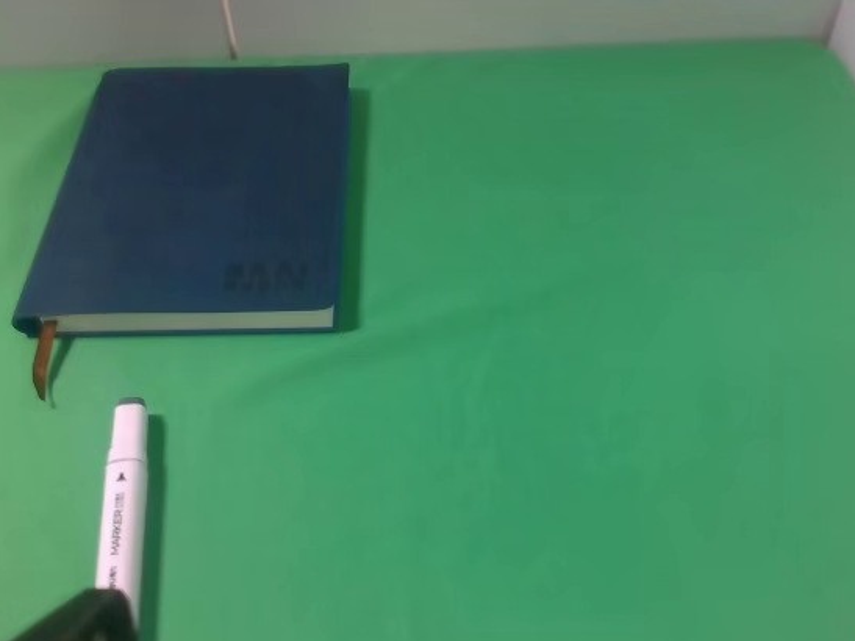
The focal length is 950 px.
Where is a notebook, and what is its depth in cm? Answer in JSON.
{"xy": [196, 219], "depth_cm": 51.4}
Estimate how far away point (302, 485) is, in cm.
42.6
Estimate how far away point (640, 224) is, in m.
0.545
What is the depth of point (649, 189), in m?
0.565
